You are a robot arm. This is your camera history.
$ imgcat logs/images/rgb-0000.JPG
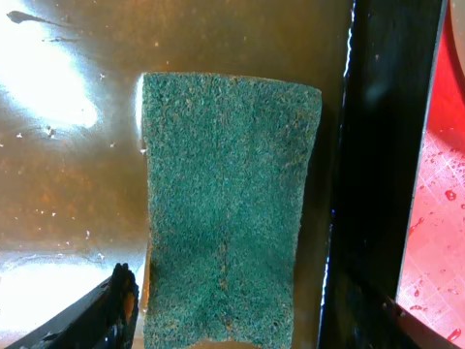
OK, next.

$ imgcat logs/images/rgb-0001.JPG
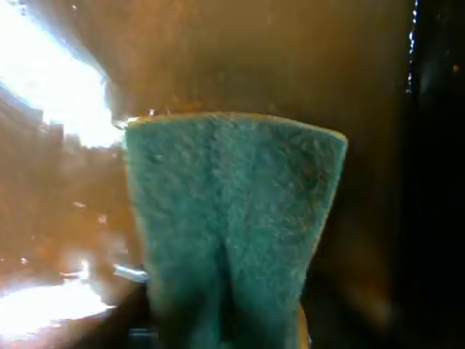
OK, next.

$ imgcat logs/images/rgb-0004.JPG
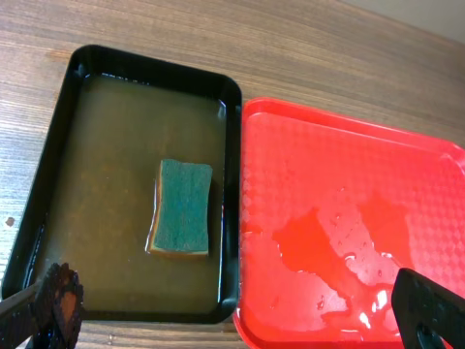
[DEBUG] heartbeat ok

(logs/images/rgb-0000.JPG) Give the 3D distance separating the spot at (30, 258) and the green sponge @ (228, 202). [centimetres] The spot at (30, 258) and the green sponge @ (228, 202) sit about 8.4 cm from each other.
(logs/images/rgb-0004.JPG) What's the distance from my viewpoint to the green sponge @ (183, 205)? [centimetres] The camera depth at the green sponge @ (183, 205) is 30.5 cm.
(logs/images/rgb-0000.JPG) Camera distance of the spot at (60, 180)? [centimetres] The z-distance from the camera to the spot at (60, 180) is 11.7 cm.
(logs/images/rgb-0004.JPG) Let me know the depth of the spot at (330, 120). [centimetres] Relative to the camera, the spot at (330, 120) sits at a depth of 43.5 cm.
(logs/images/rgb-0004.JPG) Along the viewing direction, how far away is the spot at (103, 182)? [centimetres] In camera coordinates, the spot at (103, 182) has a depth of 31.5 cm.
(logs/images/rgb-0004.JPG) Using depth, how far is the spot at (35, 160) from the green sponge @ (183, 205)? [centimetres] The distance from the spot at (35, 160) to the green sponge @ (183, 205) is 14.9 cm.
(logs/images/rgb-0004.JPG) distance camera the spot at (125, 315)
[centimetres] Along the camera's viewing axis, the spot at (125, 315) is 27.7 cm out.
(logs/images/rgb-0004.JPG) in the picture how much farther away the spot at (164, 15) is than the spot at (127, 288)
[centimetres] The depth gap between the spot at (127, 288) and the farther spot at (164, 15) is 13.6 cm.
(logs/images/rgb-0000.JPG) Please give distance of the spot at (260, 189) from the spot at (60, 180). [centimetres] Measured in 3D, the distance from the spot at (260, 189) to the spot at (60, 180) is 7.5 cm.
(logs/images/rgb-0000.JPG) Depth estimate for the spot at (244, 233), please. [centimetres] In camera coordinates, the spot at (244, 233) has a depth of 10.1 cm.
